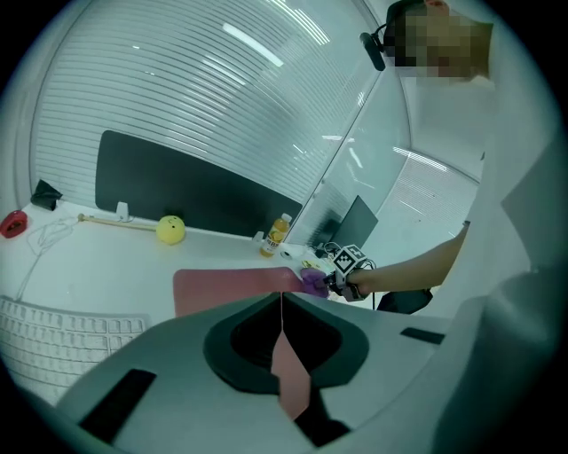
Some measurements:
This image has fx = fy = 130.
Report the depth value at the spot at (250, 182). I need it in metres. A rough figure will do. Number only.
0.45
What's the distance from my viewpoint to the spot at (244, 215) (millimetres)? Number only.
514
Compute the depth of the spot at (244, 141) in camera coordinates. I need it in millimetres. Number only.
387
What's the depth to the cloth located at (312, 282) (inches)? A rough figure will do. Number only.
18
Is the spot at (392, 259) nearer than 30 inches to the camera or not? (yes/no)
no
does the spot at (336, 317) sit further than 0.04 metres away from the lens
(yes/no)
yes
